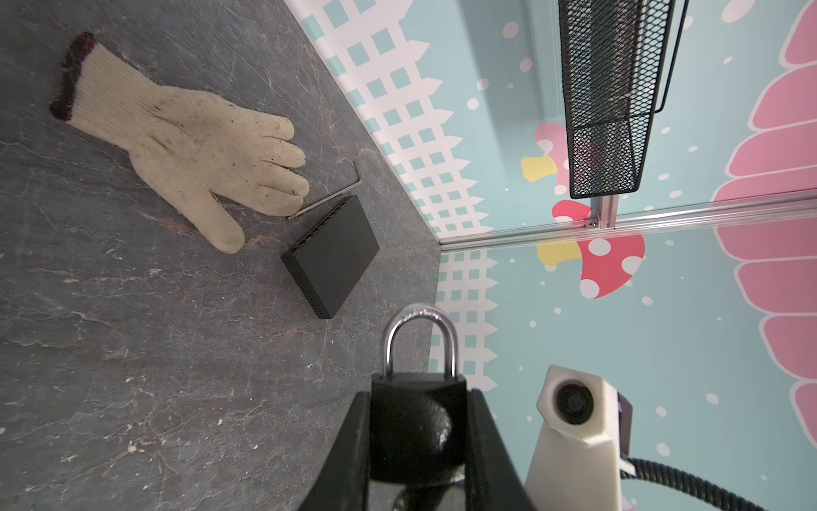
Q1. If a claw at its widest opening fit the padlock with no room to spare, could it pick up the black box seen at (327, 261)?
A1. No

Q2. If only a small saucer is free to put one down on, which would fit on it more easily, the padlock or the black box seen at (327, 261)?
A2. The padlock

